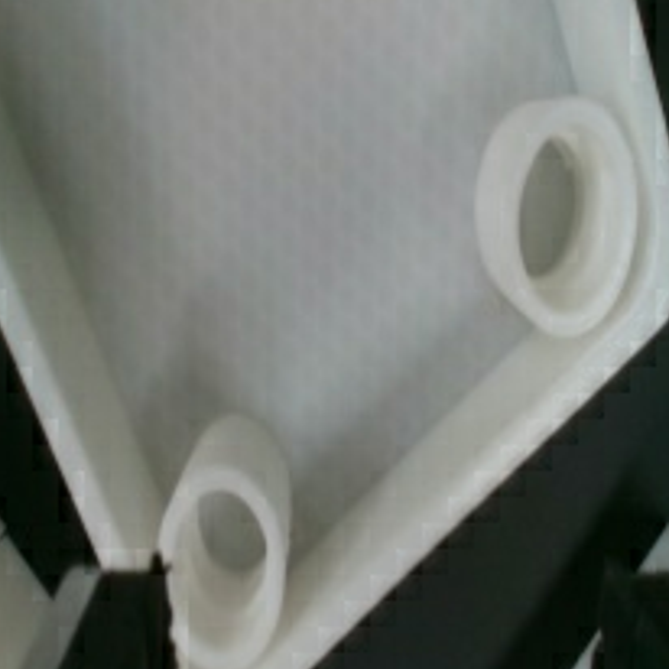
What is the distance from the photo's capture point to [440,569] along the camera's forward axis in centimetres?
16.4

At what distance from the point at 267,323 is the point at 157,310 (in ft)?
0.106

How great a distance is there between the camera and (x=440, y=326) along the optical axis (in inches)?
6.05

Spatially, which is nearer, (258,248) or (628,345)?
(628,345)

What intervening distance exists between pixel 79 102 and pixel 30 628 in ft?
0.287

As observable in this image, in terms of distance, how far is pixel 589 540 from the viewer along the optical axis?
164 millimetres

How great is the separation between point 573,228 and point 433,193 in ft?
0.132

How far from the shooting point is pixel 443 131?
0.147m

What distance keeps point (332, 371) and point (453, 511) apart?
0.042 m

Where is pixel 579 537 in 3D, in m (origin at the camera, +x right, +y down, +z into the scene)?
(0.079, 0.037, 0.164)

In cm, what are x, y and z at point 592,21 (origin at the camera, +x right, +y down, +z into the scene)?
(6.6, -4.5, 12.9)

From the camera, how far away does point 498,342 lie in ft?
0.506

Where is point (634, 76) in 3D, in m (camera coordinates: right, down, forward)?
(0.072, -0.035, 0.121)

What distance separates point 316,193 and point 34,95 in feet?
0.261

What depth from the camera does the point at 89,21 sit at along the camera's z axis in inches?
5.64

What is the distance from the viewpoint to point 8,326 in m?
0.127

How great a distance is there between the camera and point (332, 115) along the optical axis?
0.480 ft

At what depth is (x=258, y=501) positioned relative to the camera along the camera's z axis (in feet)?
0.441

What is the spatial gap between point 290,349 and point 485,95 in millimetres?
70

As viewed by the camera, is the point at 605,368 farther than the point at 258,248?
No
